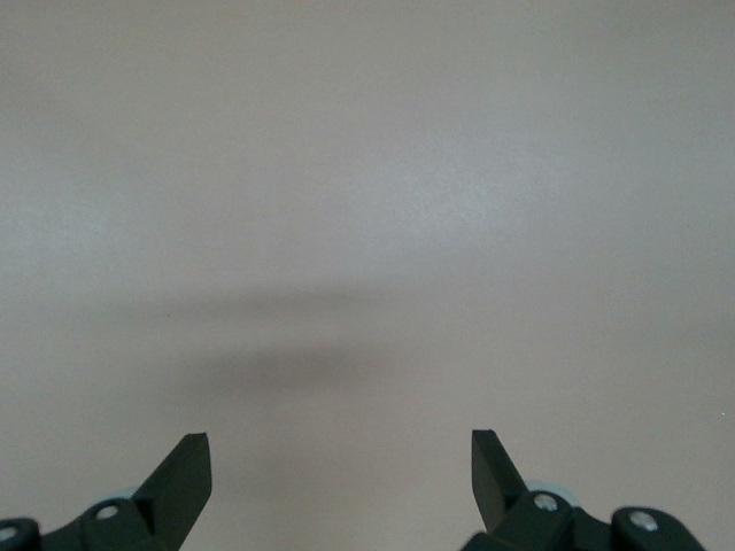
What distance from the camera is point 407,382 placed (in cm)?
55.5

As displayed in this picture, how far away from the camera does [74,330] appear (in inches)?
22.13

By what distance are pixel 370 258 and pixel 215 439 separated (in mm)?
306

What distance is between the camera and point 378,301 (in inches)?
21.58

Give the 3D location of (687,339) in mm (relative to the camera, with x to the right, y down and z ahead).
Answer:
(390, 76, 541)

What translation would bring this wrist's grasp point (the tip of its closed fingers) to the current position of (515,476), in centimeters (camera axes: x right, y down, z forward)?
(4.9, -0.6, -4.6)

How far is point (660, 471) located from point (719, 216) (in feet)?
1.061

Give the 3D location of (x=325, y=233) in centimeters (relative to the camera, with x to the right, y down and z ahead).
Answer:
(-5.5, -5.3, 54.4)

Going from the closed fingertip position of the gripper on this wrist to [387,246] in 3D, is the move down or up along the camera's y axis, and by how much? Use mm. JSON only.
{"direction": "up", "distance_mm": 98}

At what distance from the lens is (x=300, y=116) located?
53.3 cm

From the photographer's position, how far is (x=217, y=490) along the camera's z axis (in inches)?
22.56

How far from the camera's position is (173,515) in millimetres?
122

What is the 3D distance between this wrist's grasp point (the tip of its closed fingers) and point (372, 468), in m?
0.442

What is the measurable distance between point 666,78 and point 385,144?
13.37 inches

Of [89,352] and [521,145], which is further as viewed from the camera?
[89,352]

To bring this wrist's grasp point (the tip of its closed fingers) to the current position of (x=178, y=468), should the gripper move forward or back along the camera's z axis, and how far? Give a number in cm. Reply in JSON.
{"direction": "back", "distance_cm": 3.9}

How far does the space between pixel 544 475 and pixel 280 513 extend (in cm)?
34.2

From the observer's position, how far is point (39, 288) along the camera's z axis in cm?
55.9

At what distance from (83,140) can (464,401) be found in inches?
22.54

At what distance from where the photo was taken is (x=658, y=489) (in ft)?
1.826

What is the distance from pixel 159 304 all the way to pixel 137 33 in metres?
0.330

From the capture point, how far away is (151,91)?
0.536 metres

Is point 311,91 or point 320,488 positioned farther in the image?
point 320,488

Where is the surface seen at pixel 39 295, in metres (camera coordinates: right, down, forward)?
(-0.421, 0.023, 0.560)
